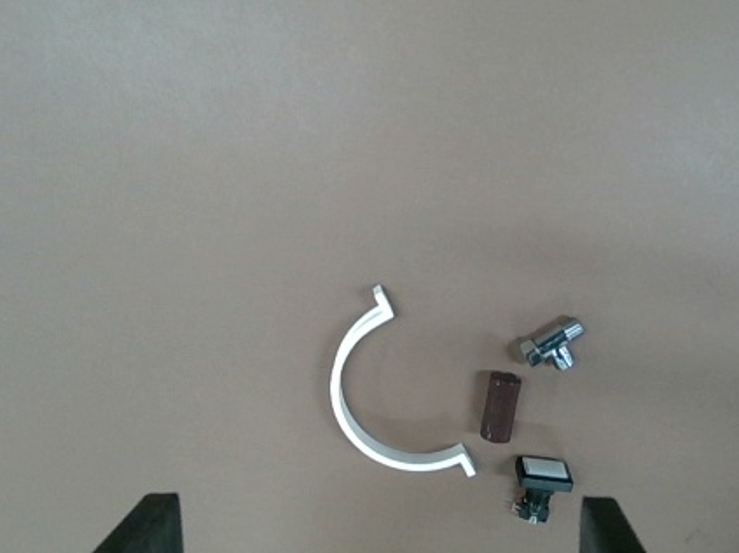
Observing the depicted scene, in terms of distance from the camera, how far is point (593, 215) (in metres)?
0.60

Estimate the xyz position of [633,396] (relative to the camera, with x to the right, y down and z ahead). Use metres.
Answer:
(0.255, 0.117, 0.634)

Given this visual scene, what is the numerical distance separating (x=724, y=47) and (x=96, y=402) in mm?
653

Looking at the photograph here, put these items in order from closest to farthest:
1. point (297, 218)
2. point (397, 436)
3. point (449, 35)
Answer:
point (449, 35), point (297, 218), point (397, 436)

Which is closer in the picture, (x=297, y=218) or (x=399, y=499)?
(x=297, y=218)

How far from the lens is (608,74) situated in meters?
0.57

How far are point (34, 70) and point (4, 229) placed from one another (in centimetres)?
14.1

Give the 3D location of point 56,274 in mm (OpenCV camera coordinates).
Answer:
(-279, -1, 628)

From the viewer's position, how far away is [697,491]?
65.3 centimetres

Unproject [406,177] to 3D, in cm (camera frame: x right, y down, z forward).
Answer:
(3.3, -8.8, 60.0)

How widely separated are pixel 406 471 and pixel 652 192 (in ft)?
1.15

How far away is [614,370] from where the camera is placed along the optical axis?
2.066 ft

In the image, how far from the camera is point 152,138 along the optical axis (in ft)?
1.97

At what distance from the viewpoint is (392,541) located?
2.209 ft

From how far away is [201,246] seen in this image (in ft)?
2.03

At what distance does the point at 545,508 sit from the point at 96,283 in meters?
0.47

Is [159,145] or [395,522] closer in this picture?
[159,145]

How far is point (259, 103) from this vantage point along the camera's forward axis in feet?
1.94

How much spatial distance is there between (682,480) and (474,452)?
0.21 metres

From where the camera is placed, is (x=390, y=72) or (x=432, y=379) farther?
(x=432, y=379)

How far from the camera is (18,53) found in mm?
590

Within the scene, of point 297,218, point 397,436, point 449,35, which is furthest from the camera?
point 397,436

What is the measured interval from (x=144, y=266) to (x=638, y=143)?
0.46 m
